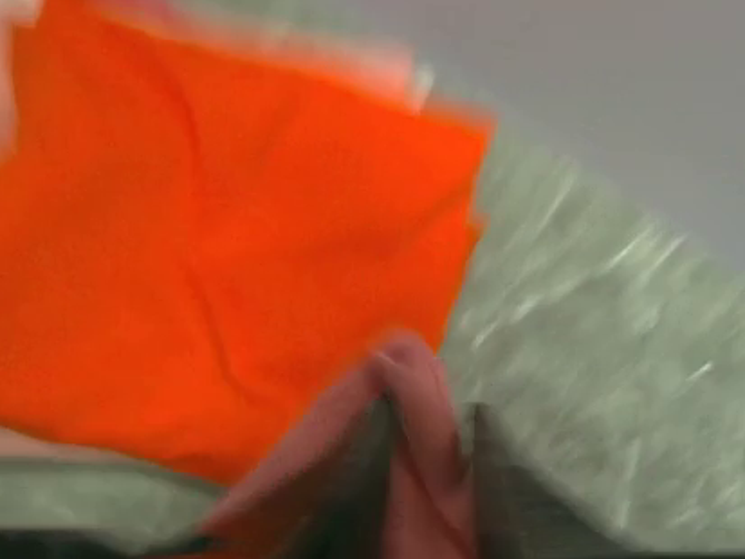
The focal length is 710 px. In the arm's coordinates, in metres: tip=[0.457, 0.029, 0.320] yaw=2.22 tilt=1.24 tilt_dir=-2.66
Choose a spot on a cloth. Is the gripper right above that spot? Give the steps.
Cloth: pixel (294, 224)
Where the gripper would land: (224, 504)
Offset right in the image: about 0.001 m
Offset up in the image: about 0.122 m
Image right, in the arm's axes = (cos(yaw), sin(yaw)) = (cos(2.22), sin(2.22)) = (-0.605, 0.797)
Image up, in the arm's axes = (-sin(yaw), cos(yaw)) = (-0.797, -0.605)
Move = offset right * image right + offset up * image up = 0.001 * (-0.605, 0.797) + 0.122 * (-0.797, -0.605) = (-0.098, -0.073) m
New position = tip + move = (0.457, 0.029) + (-0.098, -0.073) = (0.359, -0.044) m
Length of the move = sqrt((-0.098)^2 + (-0.073)^2) = 0.122 m
Lined up (within 0.02 m)? 0.122 >= 0.02, so no
